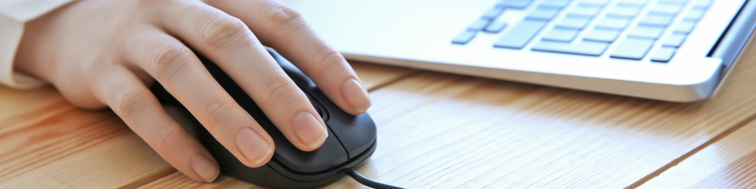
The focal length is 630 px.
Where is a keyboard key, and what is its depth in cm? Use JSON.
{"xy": [572, 47], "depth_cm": 26.2}
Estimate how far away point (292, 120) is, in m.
0.21
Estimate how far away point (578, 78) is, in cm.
25.0
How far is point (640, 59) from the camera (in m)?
0.25
